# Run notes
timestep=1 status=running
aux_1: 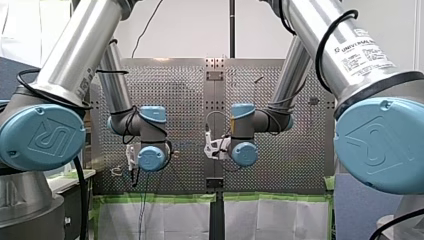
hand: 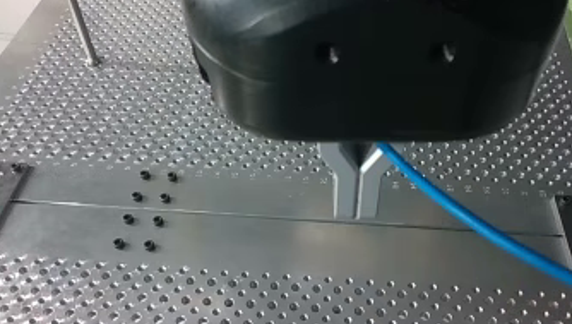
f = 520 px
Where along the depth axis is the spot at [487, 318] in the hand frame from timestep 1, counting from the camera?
about 46.0 cm
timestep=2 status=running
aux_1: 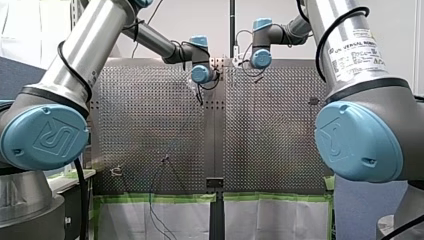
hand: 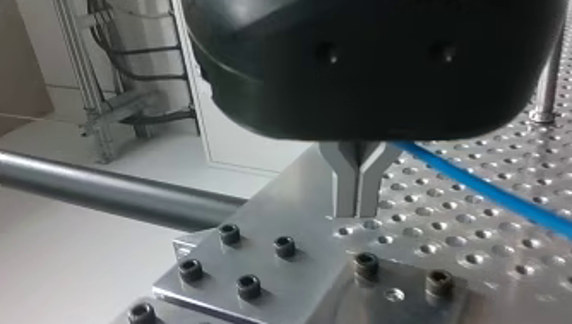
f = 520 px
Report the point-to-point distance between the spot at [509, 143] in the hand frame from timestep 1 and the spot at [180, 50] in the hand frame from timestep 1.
about 45.3 cm
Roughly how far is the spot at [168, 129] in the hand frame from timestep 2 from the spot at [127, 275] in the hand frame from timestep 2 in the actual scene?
about 88.6 cm
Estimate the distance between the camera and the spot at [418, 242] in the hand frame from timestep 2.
about 23.3 cm
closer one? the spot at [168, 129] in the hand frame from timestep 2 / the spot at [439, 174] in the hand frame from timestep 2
the spot at [439, 174] in the hand frame from timestep 2
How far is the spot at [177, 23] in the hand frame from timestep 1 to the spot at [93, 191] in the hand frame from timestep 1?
about 32.0 cm
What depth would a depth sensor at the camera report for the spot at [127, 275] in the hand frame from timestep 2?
about 141.8 cm
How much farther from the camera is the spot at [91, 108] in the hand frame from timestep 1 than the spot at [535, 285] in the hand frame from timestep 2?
46.5 cm
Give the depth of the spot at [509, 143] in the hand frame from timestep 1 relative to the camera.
about 60.7 cm
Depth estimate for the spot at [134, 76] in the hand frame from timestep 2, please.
about 203.1 cm
